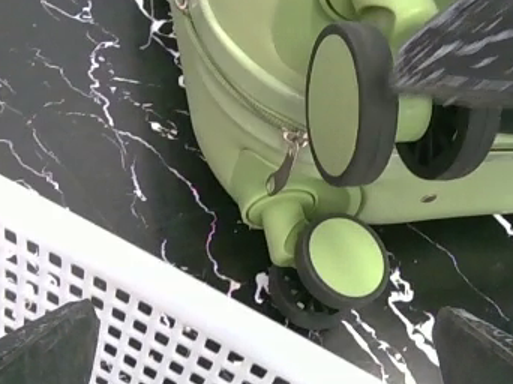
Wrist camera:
Were both items moved onto the same ray from the camera without changing their distances, which would be the occluder, the small wheel at column 339, row 254 or the caster wheel at column 350, row 96? -> The caster wheel
Moving at the same steady speed straight from the camera, which could the gripper reach last, the luggage at column 339, row 9 or the small wheel at column 339, row 254? -> The small wheel
